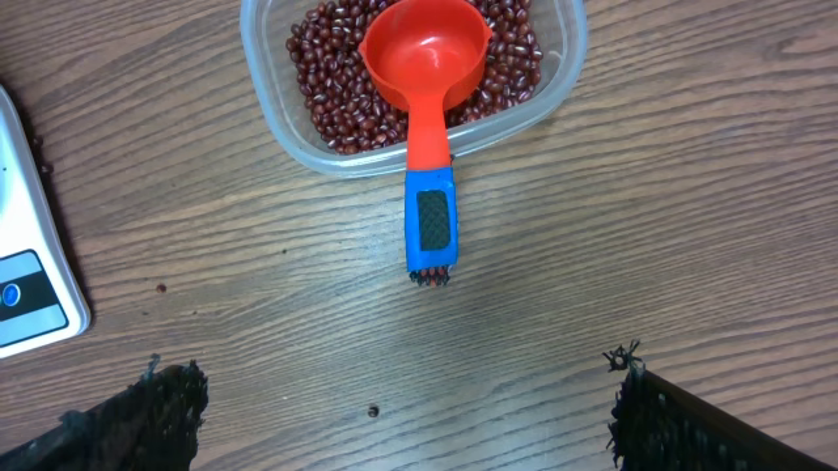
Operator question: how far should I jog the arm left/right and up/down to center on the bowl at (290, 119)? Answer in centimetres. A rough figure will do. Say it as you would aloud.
Six centimetres left; three centimetres up.
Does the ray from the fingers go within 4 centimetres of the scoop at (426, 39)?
No.
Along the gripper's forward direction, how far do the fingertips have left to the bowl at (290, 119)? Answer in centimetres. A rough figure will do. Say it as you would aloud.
Fourteen centimetres.
